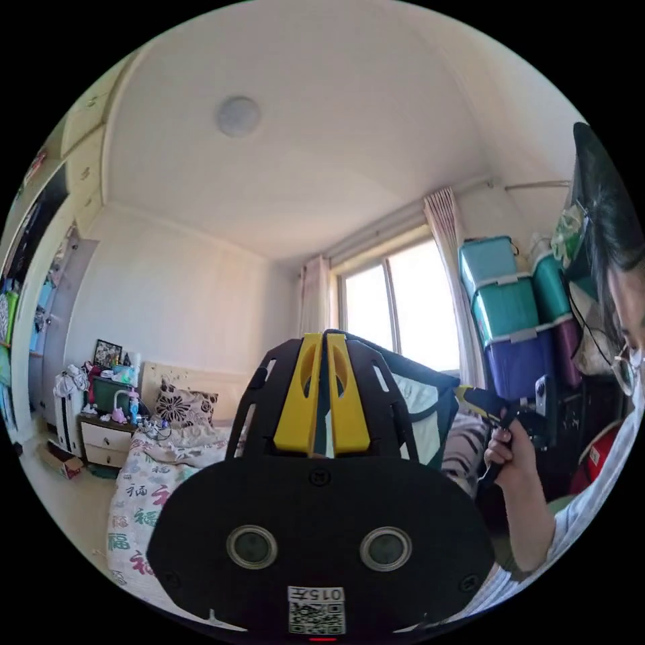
### what is distance of pixel (455,246) to the camera
[a] 6.96 m
[b] 0.69 m
[c] 1.49 m
[d] 3.22 m
[c] 1.49 m

### what is distance between pixel (466,301) and pixel (431,188)
[a] 1.47 m
[b] 0.48 m
[c] 0.69 m
[d] 1.01 m
[a] 1.47 m

### Work out how far pixel (176,350) is from the camera's viewpoint.
[a] 2.77 m
[b] 1.92 m
[b] 1.92 m

### When you look at this photo, can you tell me which of the two, pixel (466,301) or pixel (389,249), is positioned farther away from the camera that took it?
[a] pixel (466,301)
[b] pixel (389,249)
[b] pixel (389,249)

### Find the depth of pixel (431,188).
[a] 1.67 m
[b] 0.95 m
[c] 5.10 m
[d] 2.91 m
[a] 1.67 m

